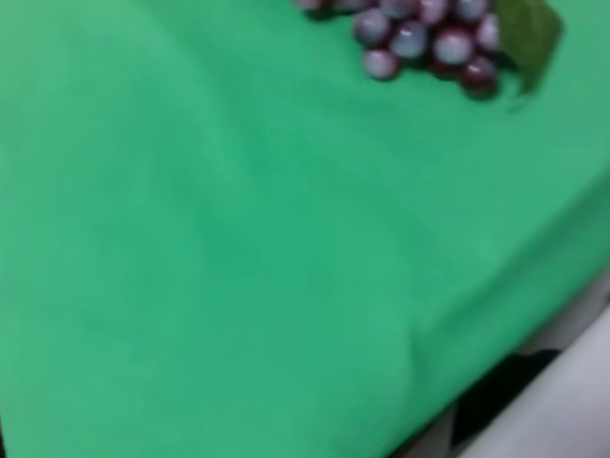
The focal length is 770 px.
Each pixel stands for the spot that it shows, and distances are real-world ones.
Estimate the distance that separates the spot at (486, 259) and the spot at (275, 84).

132 mm

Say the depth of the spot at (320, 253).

359 mm

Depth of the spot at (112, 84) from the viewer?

371 mm

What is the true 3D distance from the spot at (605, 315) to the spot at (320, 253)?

304 mm

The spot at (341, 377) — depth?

344 mm

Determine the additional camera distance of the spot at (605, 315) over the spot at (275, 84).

191 mm

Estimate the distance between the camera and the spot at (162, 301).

344 mm

